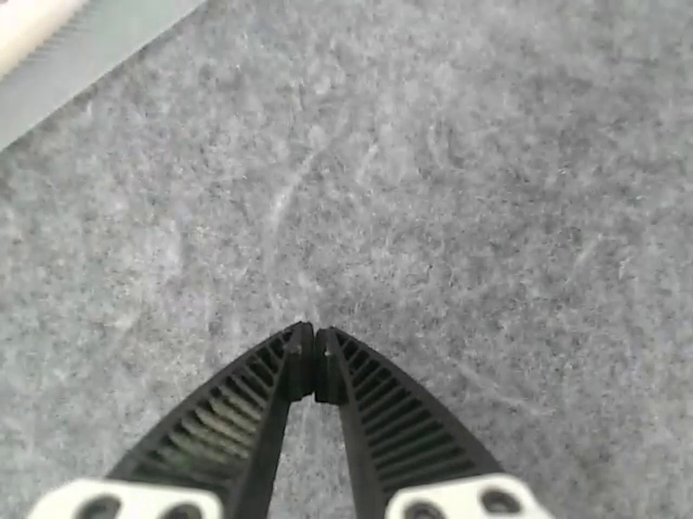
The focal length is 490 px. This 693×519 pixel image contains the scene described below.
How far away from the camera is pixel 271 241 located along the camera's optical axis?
0.475 ft

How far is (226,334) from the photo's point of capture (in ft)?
0.464

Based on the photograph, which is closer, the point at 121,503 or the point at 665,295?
the point at 121,503

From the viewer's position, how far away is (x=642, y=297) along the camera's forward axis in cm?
14.5

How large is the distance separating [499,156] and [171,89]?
0.335 ft

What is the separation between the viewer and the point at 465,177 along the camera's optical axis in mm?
148

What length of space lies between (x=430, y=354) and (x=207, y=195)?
8.1 centimetres

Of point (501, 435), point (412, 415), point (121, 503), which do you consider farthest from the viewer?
point (501, 435)

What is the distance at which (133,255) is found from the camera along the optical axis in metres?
0.143

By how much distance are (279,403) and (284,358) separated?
0.45 inches

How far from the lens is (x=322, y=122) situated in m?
0.149

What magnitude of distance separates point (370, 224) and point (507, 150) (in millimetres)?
48

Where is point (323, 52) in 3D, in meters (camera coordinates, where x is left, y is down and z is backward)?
(0.010, -0.065, -0.152)

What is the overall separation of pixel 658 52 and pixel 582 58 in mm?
25

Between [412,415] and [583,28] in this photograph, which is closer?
[412,415]

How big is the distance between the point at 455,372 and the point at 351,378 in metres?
0.044

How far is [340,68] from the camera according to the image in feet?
0.498

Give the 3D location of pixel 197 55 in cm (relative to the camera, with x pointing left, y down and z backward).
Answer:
(4.9, -6.3, -15.1)

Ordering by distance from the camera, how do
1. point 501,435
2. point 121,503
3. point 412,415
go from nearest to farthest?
1. point 121,503
2. point 412,415
3. point 501,435

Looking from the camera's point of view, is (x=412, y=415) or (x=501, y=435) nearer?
(x=412, y=415)

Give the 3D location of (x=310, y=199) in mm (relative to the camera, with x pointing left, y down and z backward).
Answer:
(14, -18, -147)

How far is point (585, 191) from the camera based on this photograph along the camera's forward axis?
0.149 meters

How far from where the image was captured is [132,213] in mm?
145
